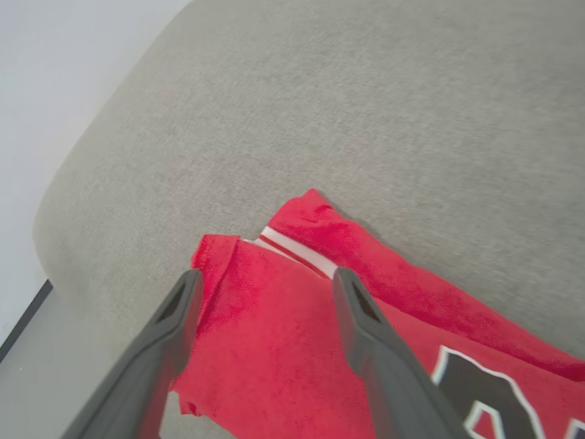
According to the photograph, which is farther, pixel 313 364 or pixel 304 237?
pixel 304 237

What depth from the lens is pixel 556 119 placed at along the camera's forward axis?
0.710 ft

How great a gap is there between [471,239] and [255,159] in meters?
0.184

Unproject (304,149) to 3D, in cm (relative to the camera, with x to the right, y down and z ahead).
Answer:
(1.0, -5.9, 28.0)

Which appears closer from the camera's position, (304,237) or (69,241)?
(304,237)

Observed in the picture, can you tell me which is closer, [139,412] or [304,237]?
[139,412]

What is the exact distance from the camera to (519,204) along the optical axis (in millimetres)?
200

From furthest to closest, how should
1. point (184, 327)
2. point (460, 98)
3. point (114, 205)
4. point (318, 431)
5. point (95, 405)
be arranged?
point (114, 205)
point (460, 98)
point (318, 431)
point (184, 327)
point (95, 405)

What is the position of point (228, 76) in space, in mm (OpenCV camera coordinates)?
(-73, -162, 374)

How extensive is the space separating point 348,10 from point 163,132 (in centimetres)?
24.0

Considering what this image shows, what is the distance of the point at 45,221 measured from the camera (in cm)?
44.2

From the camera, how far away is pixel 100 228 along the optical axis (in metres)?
0.366

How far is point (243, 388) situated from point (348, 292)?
0.100 m

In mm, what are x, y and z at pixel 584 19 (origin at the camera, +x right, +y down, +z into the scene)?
(209, -144, 251)

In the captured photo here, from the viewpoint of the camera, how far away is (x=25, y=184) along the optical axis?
1.837ft

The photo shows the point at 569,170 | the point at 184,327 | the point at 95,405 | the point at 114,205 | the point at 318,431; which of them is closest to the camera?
the point at 95,405

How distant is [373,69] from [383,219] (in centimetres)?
14.4

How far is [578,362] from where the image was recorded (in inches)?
5.88

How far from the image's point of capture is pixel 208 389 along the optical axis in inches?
6.47

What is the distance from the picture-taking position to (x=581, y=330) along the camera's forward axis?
0.164m

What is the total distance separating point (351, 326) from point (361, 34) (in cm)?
31.6

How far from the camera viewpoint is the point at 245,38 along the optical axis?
401mm
